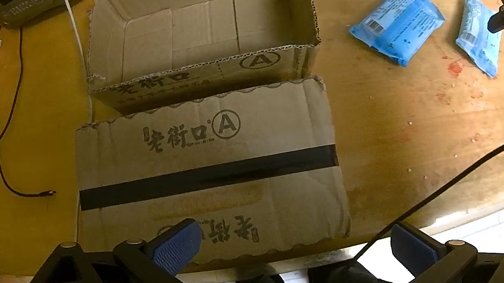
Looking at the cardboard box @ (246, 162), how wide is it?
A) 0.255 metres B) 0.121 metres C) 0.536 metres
B) 0.121 metres
